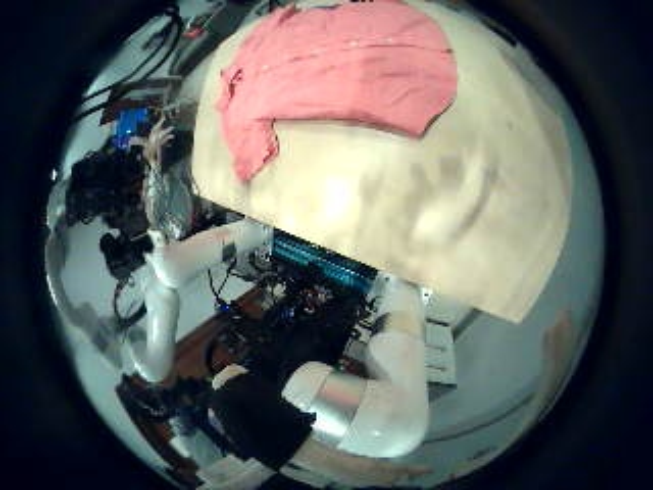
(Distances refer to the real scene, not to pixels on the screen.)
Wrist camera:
Q1. Please compute the straight-line distance between the spot at pixel (409, 164) and the spot at pixel (278, 119). No need to be exact.
A1. 11 in

Q2. How far is the spot at pixel (292, 199) located from the spot at pixel (384, 197)? No need to be exact.
A2. 8 in

Q3. Distance of the spot at pixel (388, 121) relative to the spot at pixel (409, 139)? No need to be exact.
A3. 2 in

Q4. Estimate the extra distance from the camera to the spot at pixel (384, 197) compared with the spot at pixel (388, 121). No need to be exact.
A4. 3 in

Q5. distance camera the spot at pixel (409, 164)
No need to be exact.
A5. 8 in

Q6. The spot at pixel (415, 152) closer than the spot at pixel (278, 119)? Write 1 for yes and 0 for no.
A6. 1

Q7. Hey, which is nearer the camera, the spot at pixel (292, 199) or the spot at pixel (409, 139)?
A7. the spot at pixel (409, 139)

